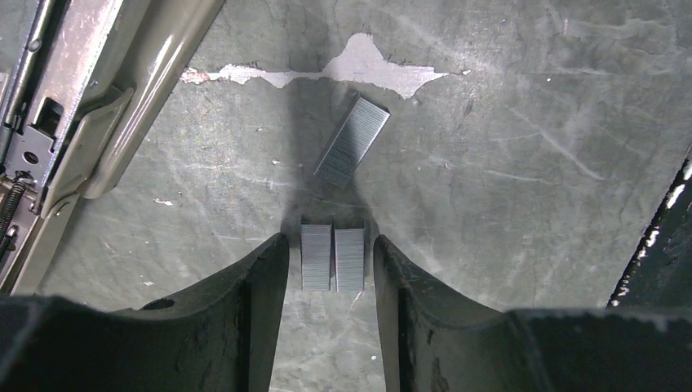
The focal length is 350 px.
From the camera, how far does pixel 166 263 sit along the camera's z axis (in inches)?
6.14

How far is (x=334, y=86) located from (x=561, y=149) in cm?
8.9

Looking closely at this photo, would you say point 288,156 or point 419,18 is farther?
point 288,156

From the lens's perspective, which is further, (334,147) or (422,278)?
(334,147)

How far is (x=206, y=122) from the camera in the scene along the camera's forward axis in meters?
0.125

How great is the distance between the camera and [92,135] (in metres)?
0.105

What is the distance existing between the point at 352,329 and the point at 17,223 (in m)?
0.143

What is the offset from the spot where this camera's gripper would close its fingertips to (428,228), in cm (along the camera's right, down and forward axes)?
(4.2, -0.5, 0.1)

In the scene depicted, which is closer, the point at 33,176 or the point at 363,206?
the point at 33,176

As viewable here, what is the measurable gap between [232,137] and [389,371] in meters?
0.095

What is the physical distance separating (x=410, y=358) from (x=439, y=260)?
9.0 cm

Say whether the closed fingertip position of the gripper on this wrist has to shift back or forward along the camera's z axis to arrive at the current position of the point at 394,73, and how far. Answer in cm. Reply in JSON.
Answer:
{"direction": "back", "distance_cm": 3.1}

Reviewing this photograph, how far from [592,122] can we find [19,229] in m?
0.207

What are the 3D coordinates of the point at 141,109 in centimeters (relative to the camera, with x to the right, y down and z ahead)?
(-6.8, -3.0, 11.7)

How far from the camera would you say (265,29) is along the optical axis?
0.110m

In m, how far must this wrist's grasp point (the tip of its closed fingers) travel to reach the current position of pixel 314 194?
0.022

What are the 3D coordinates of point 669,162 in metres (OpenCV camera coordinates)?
(0.128, -0.014, 0.138)

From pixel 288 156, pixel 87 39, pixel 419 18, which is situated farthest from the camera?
pixel 288 156

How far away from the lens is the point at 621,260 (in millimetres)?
163

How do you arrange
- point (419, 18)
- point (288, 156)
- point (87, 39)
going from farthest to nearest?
point (288, 156) > point (419, 18) > point (87, 39)

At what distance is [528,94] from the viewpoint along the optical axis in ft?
0.403

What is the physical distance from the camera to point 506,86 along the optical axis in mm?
121

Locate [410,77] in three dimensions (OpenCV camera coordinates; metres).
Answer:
(0.022, -0.041, 0.119)

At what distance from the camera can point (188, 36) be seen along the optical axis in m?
0.107

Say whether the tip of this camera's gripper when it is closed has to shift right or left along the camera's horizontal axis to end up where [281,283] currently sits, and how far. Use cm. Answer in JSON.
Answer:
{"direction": "left", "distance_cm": 1.9}

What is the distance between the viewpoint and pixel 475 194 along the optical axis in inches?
5.62
